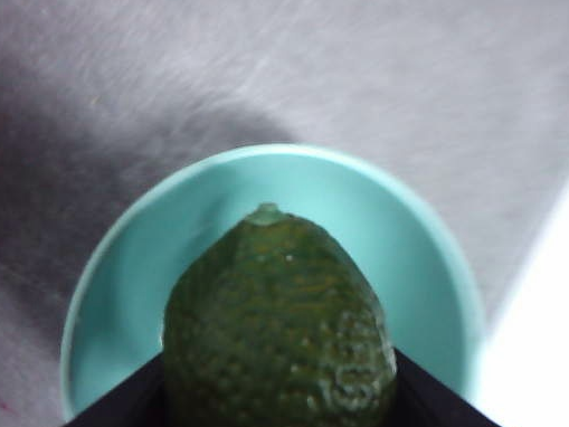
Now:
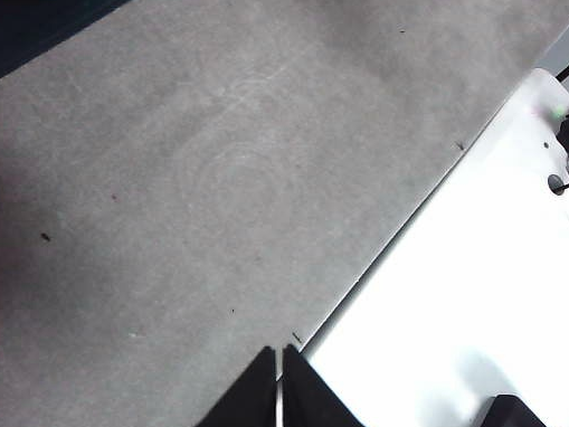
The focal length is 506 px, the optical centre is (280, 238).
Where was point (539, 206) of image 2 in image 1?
out of view
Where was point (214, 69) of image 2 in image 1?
[136, 105]
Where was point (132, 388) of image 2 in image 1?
out of view
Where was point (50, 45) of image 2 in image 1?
out of view
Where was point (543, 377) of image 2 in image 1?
out of view
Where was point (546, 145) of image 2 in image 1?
out of view
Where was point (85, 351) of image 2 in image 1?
out of view
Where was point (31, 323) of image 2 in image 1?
out of view
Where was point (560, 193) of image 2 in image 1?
out of view
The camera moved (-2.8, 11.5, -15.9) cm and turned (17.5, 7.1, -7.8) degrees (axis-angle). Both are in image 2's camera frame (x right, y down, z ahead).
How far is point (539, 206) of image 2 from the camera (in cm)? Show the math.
Match in image 1: out of view, so can't triangulate
Estimated depth ~ 43.8 cm
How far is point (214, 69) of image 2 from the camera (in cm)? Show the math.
Match in image 1: (136, 105)
Lens distortion: small
Without the rotation = (136, 105) rotated by (-17.5, -7.1, 7.8) degrees = (82, 238)
Shift in y = 238 - 69 = 169 px
Pixels from centre = 238 - 238 = 0 px
Depth = (focal length * move down - pixels from centre * move ahead) / shift = (506 * 11.5 - 0 * (-15.9)) / 169 = (5819 - 0) / 169 = 5819 / 169 = 34.4 cm
